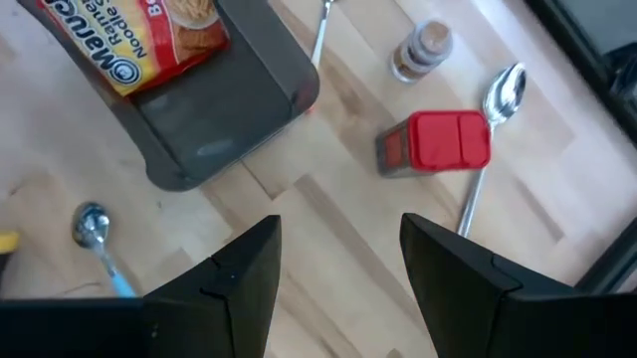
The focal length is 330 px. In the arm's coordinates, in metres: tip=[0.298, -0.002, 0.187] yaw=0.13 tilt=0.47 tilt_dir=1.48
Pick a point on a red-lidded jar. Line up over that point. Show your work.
Red-lidded jar: pixel (437, 144)
Where the gripper would land: (304, 217)
Gap right in the picture ≈ 0.095 m
Gap up in the picture ≈ 0.057 m
Picture right, in the arm's axes = (cos(yaw), sin(yaw)) = (cos(0.13), sin(0.13)) = (0.992, 0.130)
Picture up, in the arm's axes = (-sin(yaw), cos(yaw)) = (-0.130, 0.992)
Move = gap right · picture right + gap up · picture up = 0.095 · (0.992, 0.130) + 0.057 · (-0.130, 0.992) = (0.087, 0.069) m
Target = tip + move = (0.298, -0.002) + (0.087, 0.069) = (0.385, 0.067) m
Length of the move = √(0.087² + 0.069²) = 0.111 m
Lined up before the move (within 0.02 m)? 0.111 ≥ 0.02, so no
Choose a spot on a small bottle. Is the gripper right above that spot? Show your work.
Small bottle: pixel (423, 49)
Where the gripper would land: (304, 217)
Gap right in the picture ≈ 0.100 m
Gap up in the picture ≈ 0.148 m
Picture right, in the arm's axes = (cos(yaw), sin(yaw)) = (cos(0.13), sin(0.13)) = (0.992, 0.130)
Picture up, in the arm's axes = (-sin(yaw), cos(yaw)) = (-0.130, 0.992)
Move = gap right · picture right + gap up · picture up = 0.100 · (0.992, 0.130) + 0.148 · (-0.130, 0.992) = (0.080, 0.160) m
Target = tip + move = (0.298, -0.002) + (0.080, 0.160) = (0.378, 0.158) m
Length of the move = √(0.080² + 0.160²) = 0.179 m
Lined up (within 0.02 m)? 0.179 ≥ 0.02, so no
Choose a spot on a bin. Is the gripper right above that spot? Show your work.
Bin: pixel (224, 113)
Where the gripper would land: (304, 217)
Gap right in the picture ≈ -0.075 m
Gap up in the picture ≈ 0.097 m
Picture right, in the arm's axes = (cos(yaw), sin(yaw)) = (cos(0.13), sin(0.13)) = (0.992, 0.130)
Picture up, in the arm's axes = (-sin(yaw), cos(yaw)) = (-0.130, 0.992)
Move = gap right · picture right + gap up · picture up = -0.075 · (0.992, 0.130) + 0.097 · (-0.130, 0.992) = (-0.087, 0.086) m
Target = tip + move = (0.298, -0.002) + (-0.087, 0.086) = (0.211, 0.084) m
Length of the move = √((-0.087)² + 0.086²) = 0.122 m
Lined up (within 0.02 m)? 0.122 ≥ 0.02, so no
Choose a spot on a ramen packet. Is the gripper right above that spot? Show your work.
Ramen packet: pixel (139, 36)
Where the gripper would land: (304, 217)
Gap right in the picture ≈ -0.131 m
Gap up in the picture ≈ 0.139 m
Picture right, in the arm's axes = (cos(yaw), sin(yaw)) = (cos(0.13), sin(0.13)) = (0.992, 0.130)
Picture up, in the arm's axes = (-sin(yaw), cos(yaw)) = (-0.130, 0.992)
Move = gap right · picture right + gap up · picture up = -0.131 · (0.992, 0.130) + 0.139 · (-0.130, 0.992) = (-0.148, 0.121) m
Target = tip + move = (0.298, -0.002) + (-0.148, 0.121) = (0.150, 0.119) m
Length of the move = √((-0.148)² + 0.121²) = 0.191 m
Lined up (within 0.02 m)? 0.191 ≥ 0.02, so no
